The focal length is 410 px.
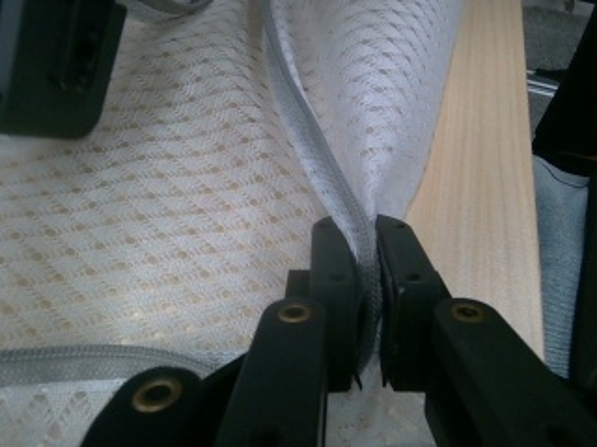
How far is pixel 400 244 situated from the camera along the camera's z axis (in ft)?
0.278

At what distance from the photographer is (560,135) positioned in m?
0.359

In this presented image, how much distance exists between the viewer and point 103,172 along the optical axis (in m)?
0.130

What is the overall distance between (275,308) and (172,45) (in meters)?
0.106

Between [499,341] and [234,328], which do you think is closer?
[499,341]

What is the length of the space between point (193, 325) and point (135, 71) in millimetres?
83

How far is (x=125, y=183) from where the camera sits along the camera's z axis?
128mm

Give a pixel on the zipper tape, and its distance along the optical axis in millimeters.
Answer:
(297, 120), 122 millimeters

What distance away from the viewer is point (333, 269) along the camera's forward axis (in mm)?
79

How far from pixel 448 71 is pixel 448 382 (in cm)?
13.3

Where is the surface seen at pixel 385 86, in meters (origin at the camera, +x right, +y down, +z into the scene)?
(0.025, -0.040, 0.116)

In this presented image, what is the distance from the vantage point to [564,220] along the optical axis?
0.200 metres

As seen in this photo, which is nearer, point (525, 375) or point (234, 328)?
point (525, 375)

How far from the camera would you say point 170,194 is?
0.112 m

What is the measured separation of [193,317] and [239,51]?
0.087 meters

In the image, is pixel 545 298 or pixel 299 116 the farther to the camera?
pixel 545 298

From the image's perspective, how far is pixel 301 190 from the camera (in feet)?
0.370

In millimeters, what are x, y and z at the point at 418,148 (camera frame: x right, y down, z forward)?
(41, -25, 134)
